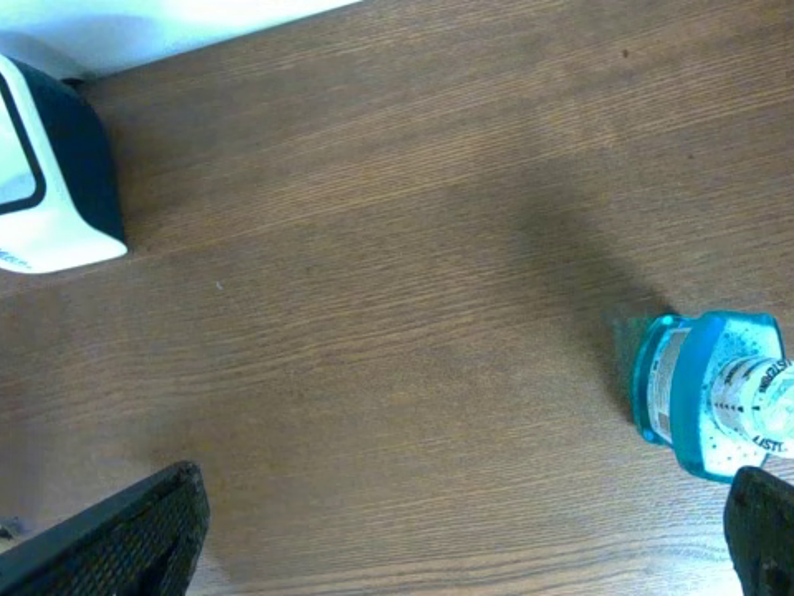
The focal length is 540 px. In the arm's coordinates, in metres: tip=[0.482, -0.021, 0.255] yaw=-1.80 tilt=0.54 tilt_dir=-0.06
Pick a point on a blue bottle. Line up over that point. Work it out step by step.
Blue bottle: pixel (735, 404)
Spot straight below the gripper: (504, 393)
Offset right in the picture ~ 0.083 m
Offset up in the picture ~ 0.009 m (measured parallel to the ground, though from here the point appears below the landing spot)
Picture right, in the arm's axes = (cos(yaw), sin(yaw)) = (cos(-1.80), sin(-1.80)) = (-0.227, -0.974)
Picture up, in the arm's axes = (-sin(yaw), cos(yaw)) = (0.974, -0.227)
Move = offset right * picture right + offset up * picture up = 0.083 * (-0.227, -0.974) + 0.009 * (0.974, -0.227) = (-0.010, -0.083) m
Goal = tip + move = (0.482, -0.021) + (-0.010, -0.083) = (0.472, -0.104) m
Distance to move = sqrt((-0.010)**2 + (-0.083)**2) = 0.084 m
Lined up before the move (within 0.02 m)? 0.084 >= 0.02, so no
